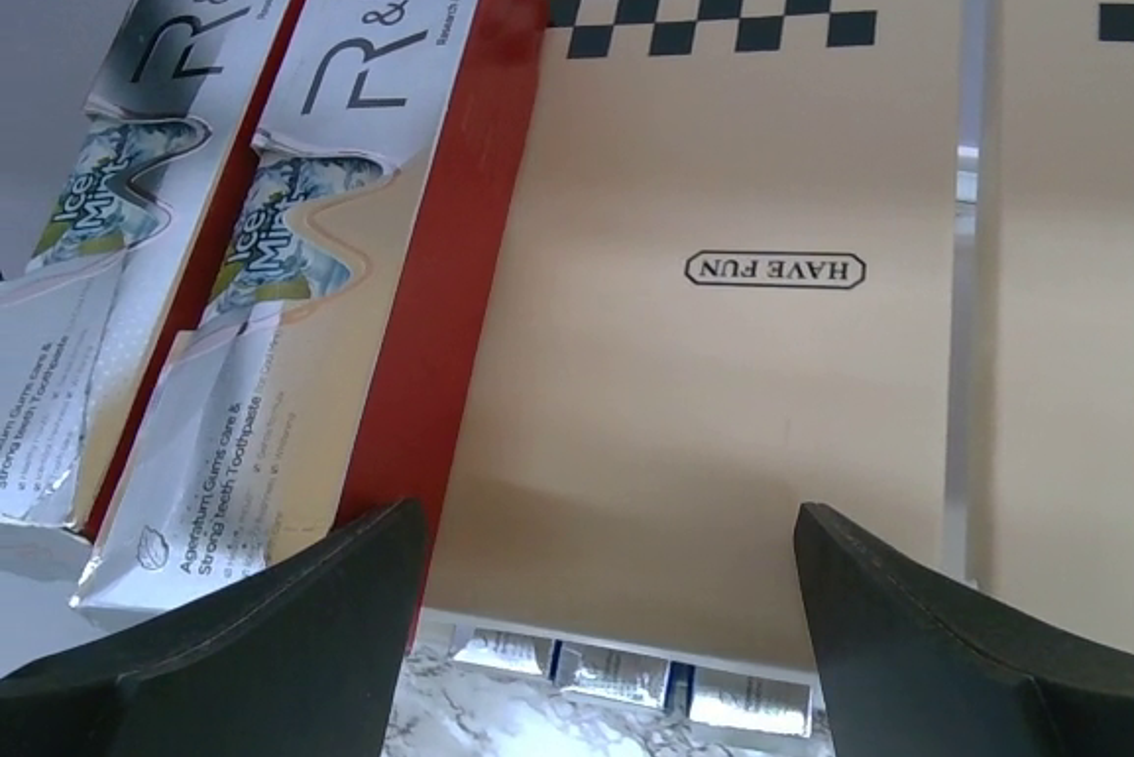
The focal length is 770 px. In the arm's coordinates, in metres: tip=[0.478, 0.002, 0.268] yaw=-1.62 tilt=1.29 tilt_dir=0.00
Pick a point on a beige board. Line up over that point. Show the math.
Beige board: pixel (657, 417)
Spot straight below the gripper: (614, 543)
Offset right in the image ≈ 0.009 m
Offset up in the image ≈ 0.028 m
Image right, in the arm's axes = (cos(yaw), sin(yaw)) = (cos(-1.62), sin(-1.62)) = (-0.049, -0.999)
Image up, in the arm's axes = (-sin(yaw), cos(yaw)) = (0.999, -0.049)
Move = offset right · image right + offset up · image up = 0.009 · (-0.049, -0.999) + 0.028 · (0.999, -0.049) = (0.028, -0.010) m
New position = tip + move = (0.478, 0.002) + (0.028, -0.010) = (0.506, -0.008) m
Length of the move = √(0.028² + (-0.010)²) = 0.030 m
Lined up already (within 0.02 m)? 0.030 ≥ 0.02, so no
